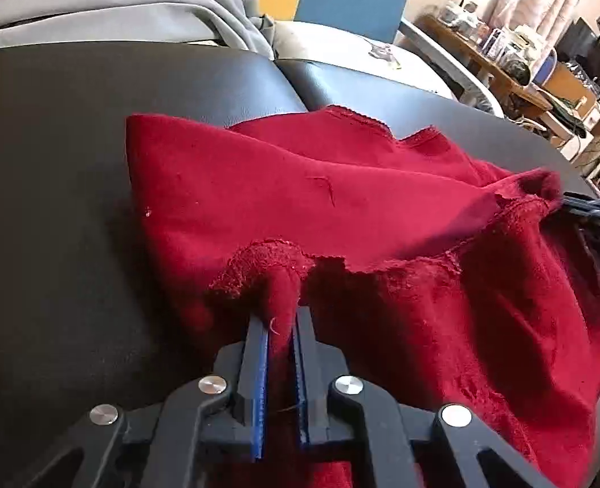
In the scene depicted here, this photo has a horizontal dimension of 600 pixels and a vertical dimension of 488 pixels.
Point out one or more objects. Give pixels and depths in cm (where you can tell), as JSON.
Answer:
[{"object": "cluttered desk", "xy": [543, 76]}, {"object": "dark red garment", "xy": [344, 195], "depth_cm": 19.7}]

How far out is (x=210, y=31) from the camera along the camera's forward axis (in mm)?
538

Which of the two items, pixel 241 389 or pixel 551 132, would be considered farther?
pixel 551 132

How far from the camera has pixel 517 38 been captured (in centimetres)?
114.5

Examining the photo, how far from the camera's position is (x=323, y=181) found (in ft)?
0.638

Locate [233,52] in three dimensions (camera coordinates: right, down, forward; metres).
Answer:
(-0.074, -0.217, 0.347)

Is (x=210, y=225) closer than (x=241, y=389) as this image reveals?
No

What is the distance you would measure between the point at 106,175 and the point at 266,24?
0.701 m

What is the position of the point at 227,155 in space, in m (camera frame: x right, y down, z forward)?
(-0.036, -0.043, 0.165)

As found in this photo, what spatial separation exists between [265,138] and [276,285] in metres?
0.146

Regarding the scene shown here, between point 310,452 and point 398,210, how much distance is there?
167 millimetres

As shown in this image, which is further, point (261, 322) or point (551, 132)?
point (551, 132)

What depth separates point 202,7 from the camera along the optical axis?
503 mm

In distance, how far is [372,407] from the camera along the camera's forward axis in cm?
7.3

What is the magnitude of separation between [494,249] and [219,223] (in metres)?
0.137

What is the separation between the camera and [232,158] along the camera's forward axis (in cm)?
16.6

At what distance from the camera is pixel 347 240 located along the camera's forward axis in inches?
7.31

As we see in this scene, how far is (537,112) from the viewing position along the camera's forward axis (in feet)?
4.089
